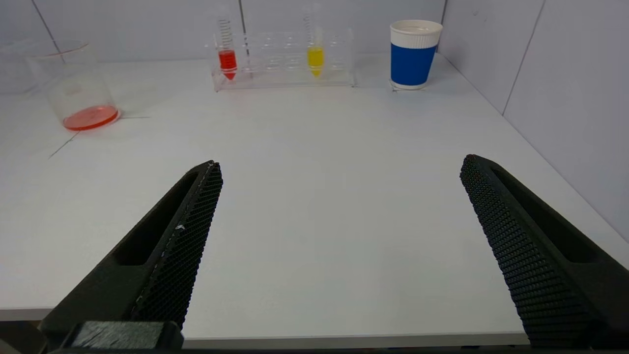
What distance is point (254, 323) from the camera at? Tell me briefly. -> Around 0.221 meters.
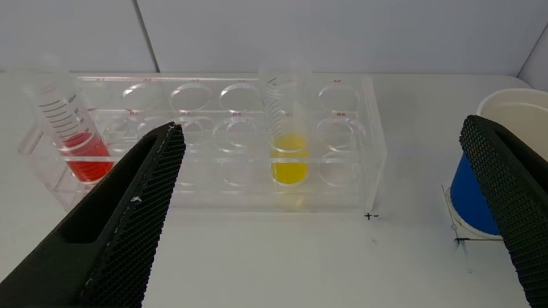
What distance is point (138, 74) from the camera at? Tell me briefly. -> Around 0.411 meters.
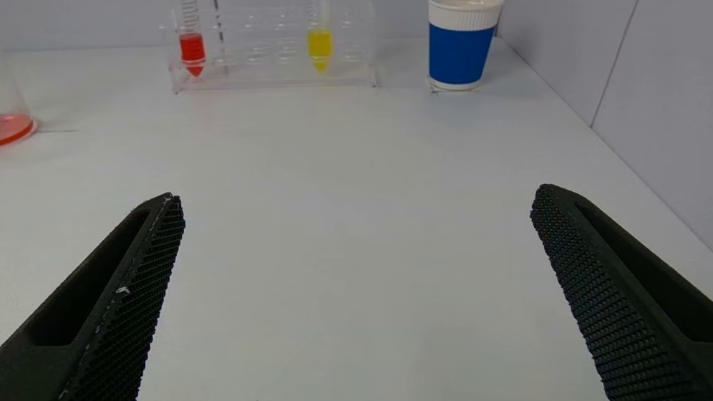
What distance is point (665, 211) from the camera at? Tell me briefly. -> Around 0.361 meters.
